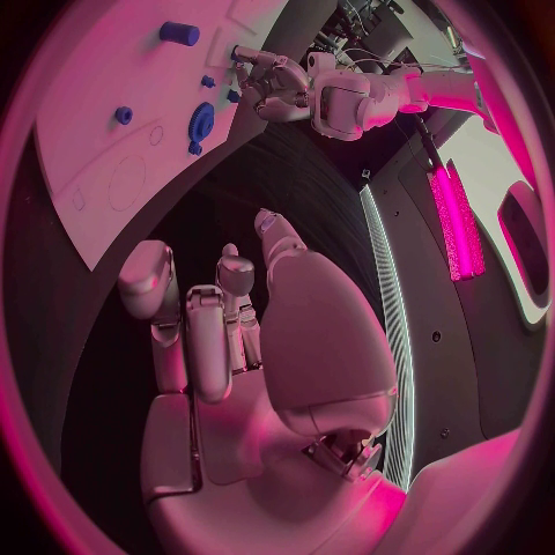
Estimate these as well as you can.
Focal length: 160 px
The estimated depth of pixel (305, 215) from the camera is 105 centimetres.
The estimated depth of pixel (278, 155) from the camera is 121 centimetres.
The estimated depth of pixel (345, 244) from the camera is 125 centimetres.
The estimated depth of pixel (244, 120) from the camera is 39 centimetres.
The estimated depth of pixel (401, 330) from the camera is 105 centimetres.
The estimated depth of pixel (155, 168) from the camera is 17 centimetres.
